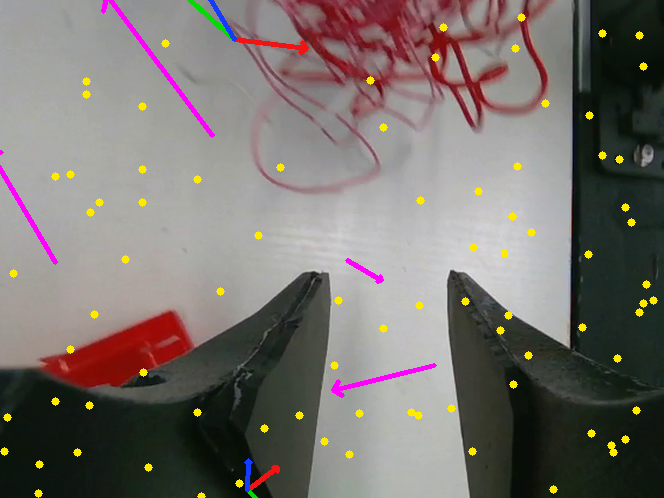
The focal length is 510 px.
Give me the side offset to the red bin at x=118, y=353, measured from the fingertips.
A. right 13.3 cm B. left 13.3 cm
B.
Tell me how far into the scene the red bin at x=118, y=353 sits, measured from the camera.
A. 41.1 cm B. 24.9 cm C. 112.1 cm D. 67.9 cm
B.
